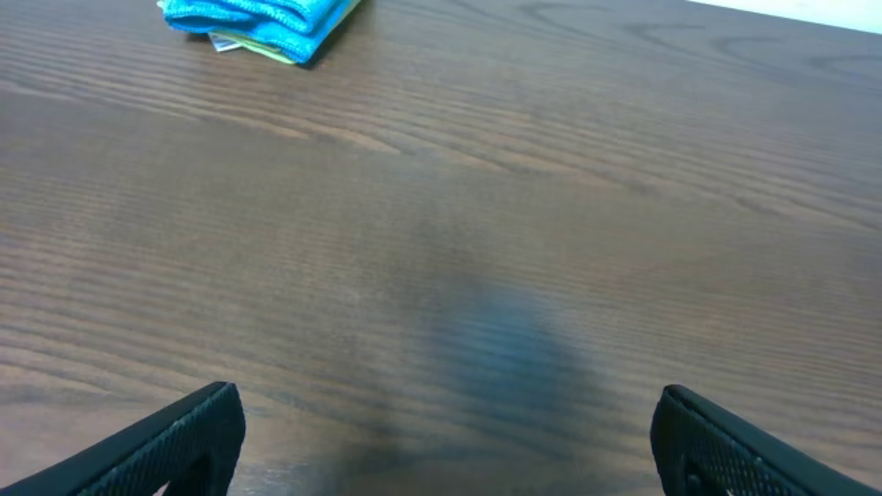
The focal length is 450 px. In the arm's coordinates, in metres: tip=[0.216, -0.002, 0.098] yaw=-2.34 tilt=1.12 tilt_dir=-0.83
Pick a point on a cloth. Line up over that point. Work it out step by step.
Cloth: pixel (290, 25)
Where the gripper would land: below the image
Gap right in the image ≈ -0.106 m
Gap up in the image ≈ 0.294 m
Image right, in the arm's axes = (cos(yaw), sin(yaw)) = (cos(-2.34), sin(-2.34)) = (-0.696, -0.718)
Image up, in the arm's axes = (-sin(yaw), cos(yaw)) = (0.718, -0.696)
Move = gap right * image right + gap up * image up = -0.106 * (-0.696, -0.718) + 0.294 * (0.718, -0.696) = (0.285, -0.129) m
Target = tip + move = (0.216, -0.002) + (0.285, -0.129) = (0.501, -0.131) m
Length of the move = sqrt(0.285^2 + (-0.129)^2) = 0.313 m
Lined up before moving (within 0.02 m)? 0.313 >= 0.02, so no
